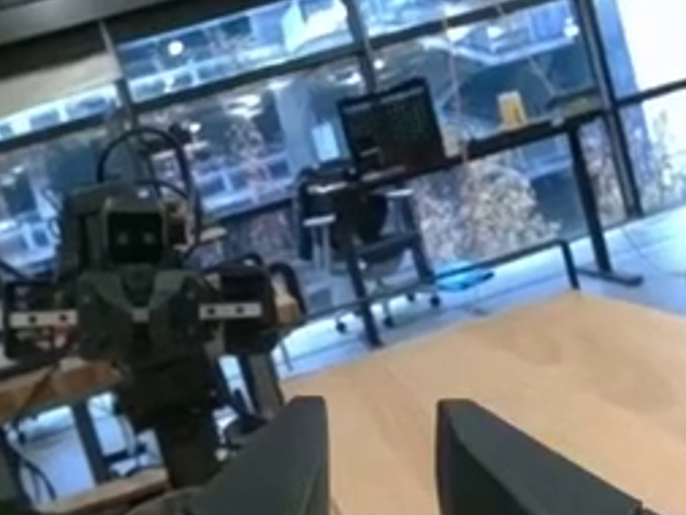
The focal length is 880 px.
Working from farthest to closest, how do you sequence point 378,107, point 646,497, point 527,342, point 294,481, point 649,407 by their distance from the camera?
point 378,107, point 527,342, point 649,407, point 646,497, point 294,481

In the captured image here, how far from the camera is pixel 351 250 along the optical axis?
14.791ft

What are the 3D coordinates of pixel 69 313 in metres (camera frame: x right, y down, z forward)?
(-0.187, 0.038, 0.596)

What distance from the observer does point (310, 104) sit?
4.602 m

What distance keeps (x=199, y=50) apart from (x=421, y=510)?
175.07 inches

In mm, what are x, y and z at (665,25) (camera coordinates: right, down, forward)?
(1725, -1240, 4806)

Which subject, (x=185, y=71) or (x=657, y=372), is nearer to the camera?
(x=657, y=372)

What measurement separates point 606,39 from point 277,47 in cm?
174.8

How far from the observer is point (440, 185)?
15.339ft

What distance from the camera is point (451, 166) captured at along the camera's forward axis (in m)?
4.531

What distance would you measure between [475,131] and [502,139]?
0.519 ft

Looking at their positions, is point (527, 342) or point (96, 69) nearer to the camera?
point (527, 342)

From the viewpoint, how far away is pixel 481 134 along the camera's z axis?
469.5cm

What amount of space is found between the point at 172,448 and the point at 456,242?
402.6 centimetres

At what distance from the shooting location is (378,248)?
460.1 centimetres

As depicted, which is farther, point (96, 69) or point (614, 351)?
point (96, 69)

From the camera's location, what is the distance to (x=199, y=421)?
758 millimetres

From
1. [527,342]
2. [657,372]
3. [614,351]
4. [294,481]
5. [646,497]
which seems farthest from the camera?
[527,342]

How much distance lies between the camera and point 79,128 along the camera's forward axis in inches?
175.45

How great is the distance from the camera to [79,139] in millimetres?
4456

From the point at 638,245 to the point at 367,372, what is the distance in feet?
15.128

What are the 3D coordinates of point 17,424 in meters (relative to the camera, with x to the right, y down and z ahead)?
(-0.636, 0.326, 1.694)

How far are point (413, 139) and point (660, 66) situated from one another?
146.2 centimetres
